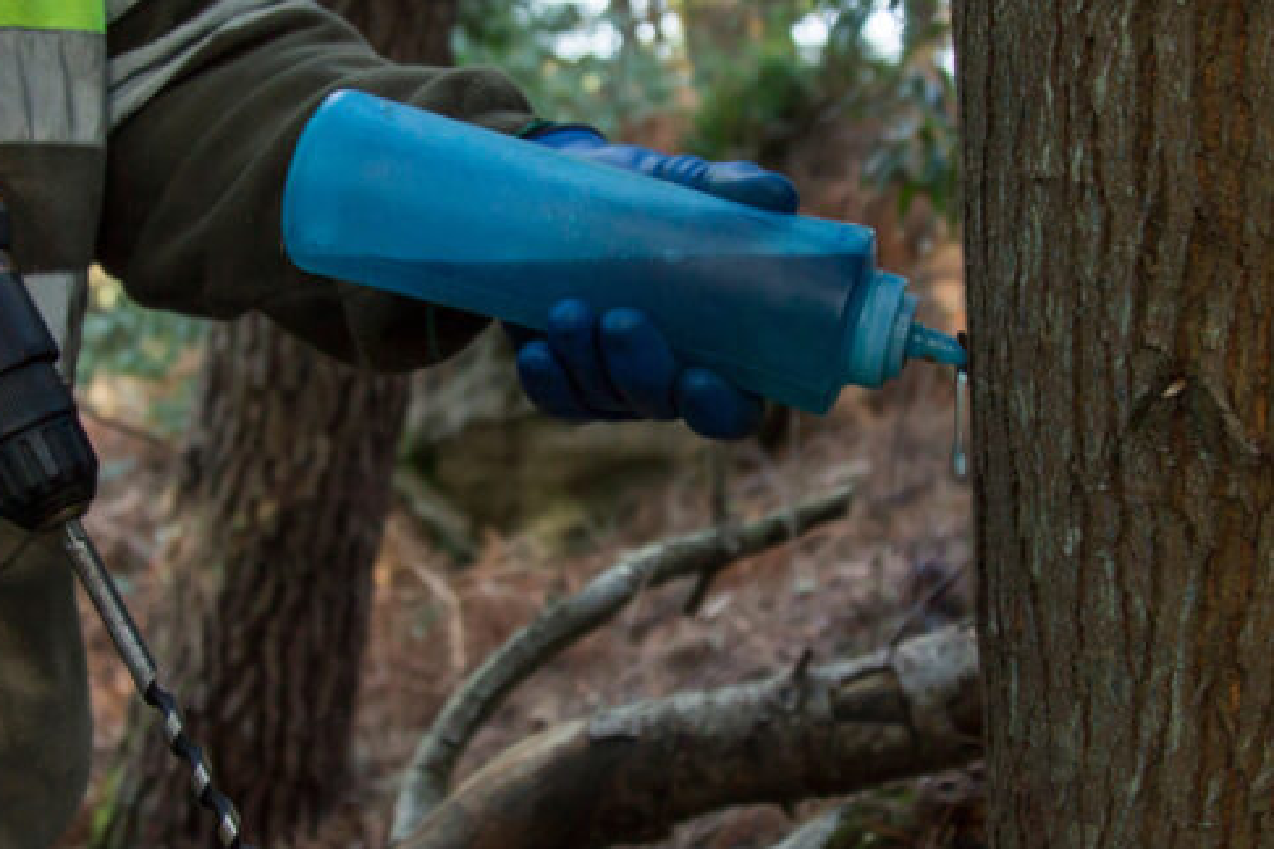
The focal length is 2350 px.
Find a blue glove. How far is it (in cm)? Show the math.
Position in the image: (627, 336)
Endpoints: (614, 420), (677, 155)
Size in pixels = sqrt((677 - 614)**2 + (420 - 155)**2) = 272 px
True size ~ 9.4 cm
Distance = focal length * true size / size in pixels = 2350 * 9.4 / 272 = 81.2 cm
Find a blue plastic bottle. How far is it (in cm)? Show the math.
Position in the image: (598, 250)
Endpoints: (289, 171), (965, 355)
Size in pixels = sqrt((965 - 289)**2 + (355 - 171)**2) = 701 px
True size ~ 24.7 cm
Distance = focal length * true size / size in pixels = 2350 * 24.7 / 701 = 82.8 cm
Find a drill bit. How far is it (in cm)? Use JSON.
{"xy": [200, 771], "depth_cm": 83.4}
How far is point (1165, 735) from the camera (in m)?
0.73
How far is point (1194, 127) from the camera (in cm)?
70.9
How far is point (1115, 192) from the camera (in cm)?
71.9
